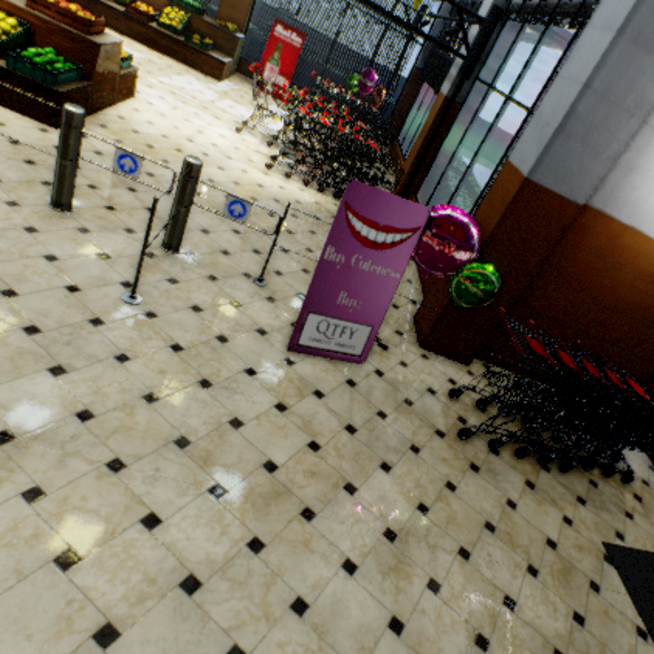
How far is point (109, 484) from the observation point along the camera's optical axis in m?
3.09

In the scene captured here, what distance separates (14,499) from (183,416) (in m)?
1.11

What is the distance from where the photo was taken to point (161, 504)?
10.2 feet

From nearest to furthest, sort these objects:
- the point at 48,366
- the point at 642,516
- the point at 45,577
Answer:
the point at 45,577
the point at 48,366
the point at 642,516

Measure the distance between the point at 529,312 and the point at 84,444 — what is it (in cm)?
477

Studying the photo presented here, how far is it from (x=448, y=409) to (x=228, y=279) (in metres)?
2.69

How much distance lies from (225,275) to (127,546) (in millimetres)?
3139

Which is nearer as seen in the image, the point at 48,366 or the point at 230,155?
the point at 48,366

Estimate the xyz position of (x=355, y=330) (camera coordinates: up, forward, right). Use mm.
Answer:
(-43, 4876, 306)

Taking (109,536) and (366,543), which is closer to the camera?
(109,536)

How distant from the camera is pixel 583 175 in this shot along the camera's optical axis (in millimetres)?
4630

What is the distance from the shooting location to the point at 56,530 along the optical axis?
278 cm

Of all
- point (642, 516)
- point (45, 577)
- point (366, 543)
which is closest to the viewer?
point (45, 577)

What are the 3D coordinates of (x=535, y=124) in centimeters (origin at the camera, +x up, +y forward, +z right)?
(206, 487, 214)

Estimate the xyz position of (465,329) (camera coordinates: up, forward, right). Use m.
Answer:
(-0.03, 5.65, 1.64)

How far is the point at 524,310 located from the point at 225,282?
3.47m

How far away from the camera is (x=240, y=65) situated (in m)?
13.8

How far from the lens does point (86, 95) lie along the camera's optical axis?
7.04 metres

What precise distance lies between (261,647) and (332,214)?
6.60 meters

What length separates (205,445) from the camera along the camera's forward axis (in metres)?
3.57

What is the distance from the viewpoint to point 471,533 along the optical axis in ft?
12.5

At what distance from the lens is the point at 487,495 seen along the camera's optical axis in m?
4.22

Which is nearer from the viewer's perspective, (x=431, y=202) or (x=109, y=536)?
(x=109, y=536)
